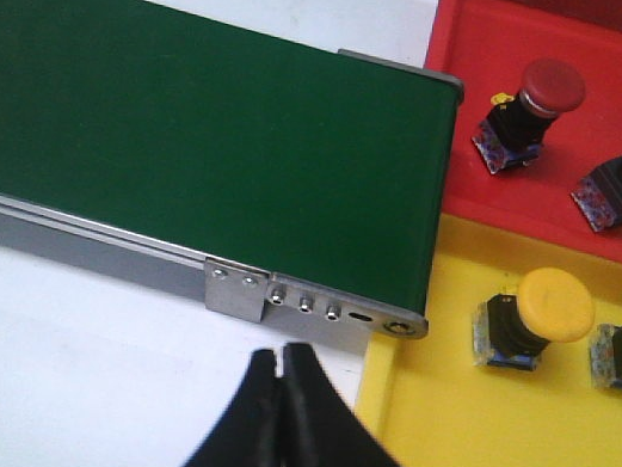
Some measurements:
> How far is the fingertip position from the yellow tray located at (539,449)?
0.265 metres
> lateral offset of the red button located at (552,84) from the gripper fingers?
Right: 0.155 metres
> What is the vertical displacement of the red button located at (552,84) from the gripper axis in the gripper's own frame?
Up: 0.031 metres
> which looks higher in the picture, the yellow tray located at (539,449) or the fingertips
The fingertips
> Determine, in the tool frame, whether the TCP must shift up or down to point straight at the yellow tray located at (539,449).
Down
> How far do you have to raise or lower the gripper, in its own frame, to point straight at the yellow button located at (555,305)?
Down: 0.062 metres
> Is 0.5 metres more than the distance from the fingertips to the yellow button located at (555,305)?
Yes
